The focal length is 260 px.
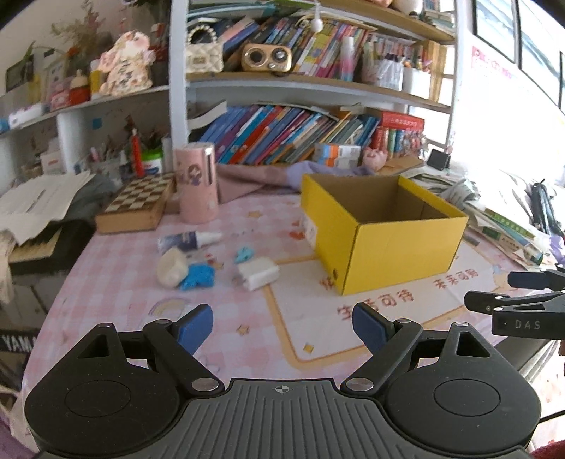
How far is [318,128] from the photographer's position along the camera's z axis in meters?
0.783

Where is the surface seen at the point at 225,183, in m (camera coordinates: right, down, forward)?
(-0.145, -0.152, 0.641)

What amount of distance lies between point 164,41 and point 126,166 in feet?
1.396

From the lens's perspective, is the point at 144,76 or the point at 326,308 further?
the point at 144,76

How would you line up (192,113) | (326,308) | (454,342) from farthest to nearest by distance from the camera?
(192,113) → (326,308) → (454,342)

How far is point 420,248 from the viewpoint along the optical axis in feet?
1.214

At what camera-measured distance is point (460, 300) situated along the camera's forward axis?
0.368 metres

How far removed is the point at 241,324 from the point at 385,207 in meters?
0.423

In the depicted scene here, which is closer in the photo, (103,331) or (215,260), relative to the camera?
(103,331)

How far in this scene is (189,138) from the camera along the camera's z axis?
0.718 meters

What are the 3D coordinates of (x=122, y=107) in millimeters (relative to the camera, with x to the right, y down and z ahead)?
(-598, -509, 750)

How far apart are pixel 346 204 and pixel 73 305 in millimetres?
548

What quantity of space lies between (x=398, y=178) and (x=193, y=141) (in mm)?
585

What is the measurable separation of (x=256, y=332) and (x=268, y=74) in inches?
24.61

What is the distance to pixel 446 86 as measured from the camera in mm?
744

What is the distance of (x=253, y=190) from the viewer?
2.232 ft

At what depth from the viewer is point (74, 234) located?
1.462ft

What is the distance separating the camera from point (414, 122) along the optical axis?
859 millimetres

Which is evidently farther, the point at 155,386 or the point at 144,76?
the point at 144,76

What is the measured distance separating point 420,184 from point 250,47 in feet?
2.009

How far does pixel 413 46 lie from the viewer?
0.684 m

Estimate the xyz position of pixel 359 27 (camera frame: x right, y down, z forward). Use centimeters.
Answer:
(24.2, -69.8, 60.9)

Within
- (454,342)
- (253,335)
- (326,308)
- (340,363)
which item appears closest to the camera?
(454,342)
